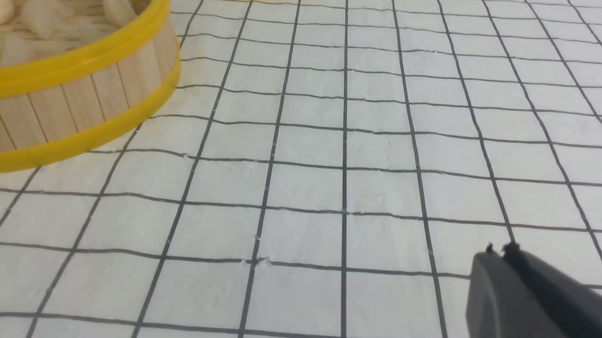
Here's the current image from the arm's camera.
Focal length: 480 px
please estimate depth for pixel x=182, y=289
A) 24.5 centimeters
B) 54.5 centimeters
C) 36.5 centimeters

A)

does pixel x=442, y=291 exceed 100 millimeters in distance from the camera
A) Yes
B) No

A)

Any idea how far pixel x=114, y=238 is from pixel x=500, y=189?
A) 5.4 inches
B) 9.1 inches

B)

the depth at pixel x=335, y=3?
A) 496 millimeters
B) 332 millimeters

A)

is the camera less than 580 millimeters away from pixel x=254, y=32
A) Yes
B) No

A)

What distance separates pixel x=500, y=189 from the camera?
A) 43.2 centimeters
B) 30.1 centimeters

B)

